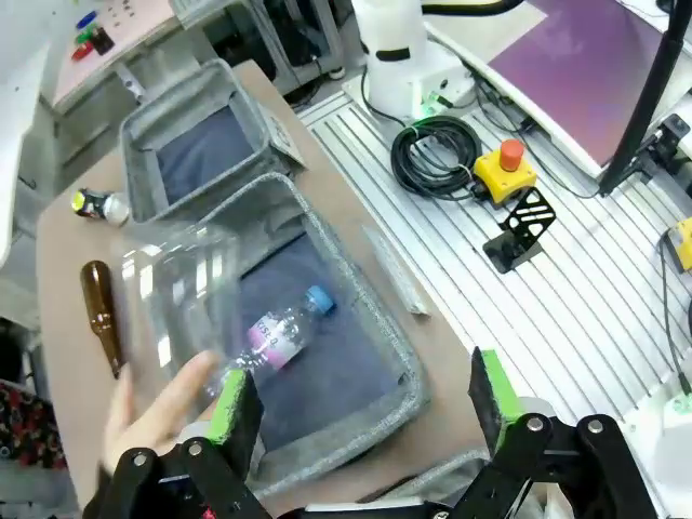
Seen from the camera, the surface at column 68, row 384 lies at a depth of 21.0 inches.
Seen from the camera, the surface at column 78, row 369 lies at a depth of 21.2 inches.
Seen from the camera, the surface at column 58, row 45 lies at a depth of 56.6 inches.
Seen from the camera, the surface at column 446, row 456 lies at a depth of 14.9 inches.
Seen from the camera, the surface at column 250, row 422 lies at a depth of 5.0 inches.
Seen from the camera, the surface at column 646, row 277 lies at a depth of 17.3 inches.
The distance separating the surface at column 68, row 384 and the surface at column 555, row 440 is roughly 28.0 inches.
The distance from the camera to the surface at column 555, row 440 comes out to 3.5 inches.
